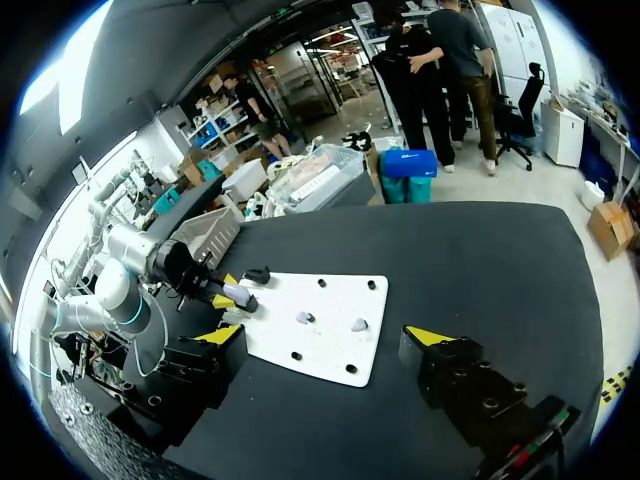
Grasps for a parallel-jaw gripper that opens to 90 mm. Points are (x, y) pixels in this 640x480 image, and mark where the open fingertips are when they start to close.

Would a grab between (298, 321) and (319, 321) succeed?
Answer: Yes

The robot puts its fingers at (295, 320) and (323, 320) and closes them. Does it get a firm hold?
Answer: Yes

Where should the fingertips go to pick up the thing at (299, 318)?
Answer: [[292, 322], [325, 321]]

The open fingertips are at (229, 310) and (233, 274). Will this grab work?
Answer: Yes

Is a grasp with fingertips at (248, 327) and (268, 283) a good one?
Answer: No

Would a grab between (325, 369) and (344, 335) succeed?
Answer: No

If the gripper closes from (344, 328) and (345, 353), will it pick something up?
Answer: No

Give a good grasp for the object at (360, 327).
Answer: [[358, 314], [361, 338]]

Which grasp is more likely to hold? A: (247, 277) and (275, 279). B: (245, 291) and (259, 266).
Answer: A

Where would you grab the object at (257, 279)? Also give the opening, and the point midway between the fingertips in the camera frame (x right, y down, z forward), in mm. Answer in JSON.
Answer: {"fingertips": [[265, 291], [274, 267]], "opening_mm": 53, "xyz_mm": [-100, 52, 379]}

